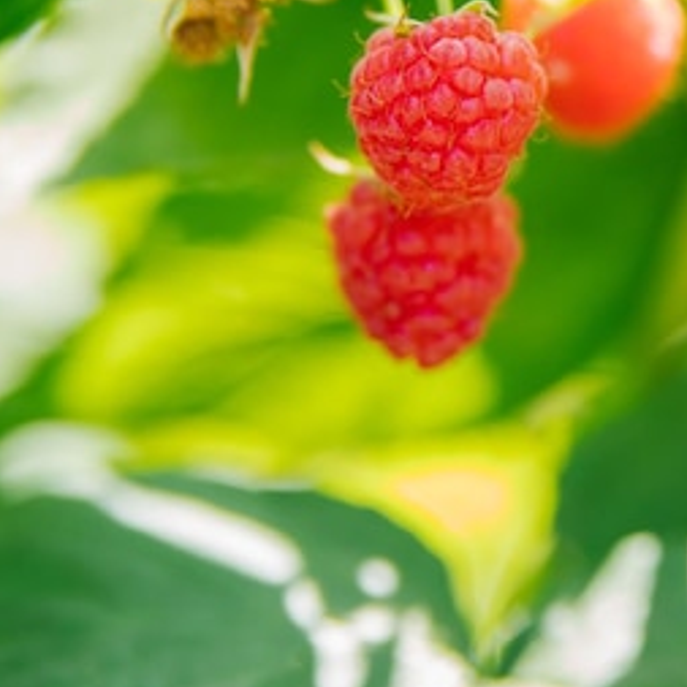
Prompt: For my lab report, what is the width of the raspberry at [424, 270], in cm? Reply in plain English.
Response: Edge to edge, the raspberry at [424, 270] spans 1.8 centimetres.

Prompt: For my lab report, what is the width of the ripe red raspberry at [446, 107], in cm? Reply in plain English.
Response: Edge to edge, the ripe red raspberry at [446, 107] spans 1.8 centimetres.

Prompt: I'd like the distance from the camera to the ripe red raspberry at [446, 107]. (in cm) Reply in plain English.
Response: The ripe red raspberry at [446, 107] has a depth from the camera of 23.8 centimetres.

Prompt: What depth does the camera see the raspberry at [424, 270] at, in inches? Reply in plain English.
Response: The camera sees the raspberry at [424, 270] at a depth of 10.3 inches.

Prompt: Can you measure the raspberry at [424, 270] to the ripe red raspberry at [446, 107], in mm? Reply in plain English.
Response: The actual distance between the raspberry at [424, 270] and the ripe red raspberry at [446, 107] is close to 29 millimetres.

